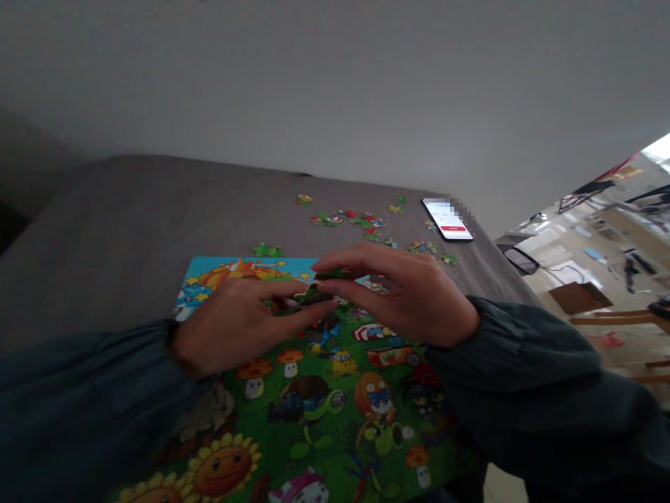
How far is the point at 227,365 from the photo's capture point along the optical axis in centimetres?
15.9

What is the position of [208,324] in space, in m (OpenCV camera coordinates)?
(-0.083, 0.065, 0.160)

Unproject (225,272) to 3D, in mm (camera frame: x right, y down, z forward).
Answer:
(-128, 33, 281)

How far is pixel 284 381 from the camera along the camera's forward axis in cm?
21.3

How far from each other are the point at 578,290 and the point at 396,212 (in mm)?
1883

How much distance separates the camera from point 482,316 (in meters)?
0.145

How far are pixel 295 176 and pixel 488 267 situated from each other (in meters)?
0.450

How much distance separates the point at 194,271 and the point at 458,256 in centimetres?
41.9

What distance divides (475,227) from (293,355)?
0.497 m

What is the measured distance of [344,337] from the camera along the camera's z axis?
25.5 cm

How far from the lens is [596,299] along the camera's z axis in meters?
1.287

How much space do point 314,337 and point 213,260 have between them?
17.0 centimetres

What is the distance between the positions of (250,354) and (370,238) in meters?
0.282

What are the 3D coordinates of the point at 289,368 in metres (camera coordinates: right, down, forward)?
(-0.043, 0.150, 0.221)

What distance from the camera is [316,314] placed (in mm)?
191

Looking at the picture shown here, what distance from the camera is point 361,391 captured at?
0.718 feet

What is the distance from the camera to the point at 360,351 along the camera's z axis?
0.811ft

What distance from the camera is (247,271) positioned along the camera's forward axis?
0.290 metres
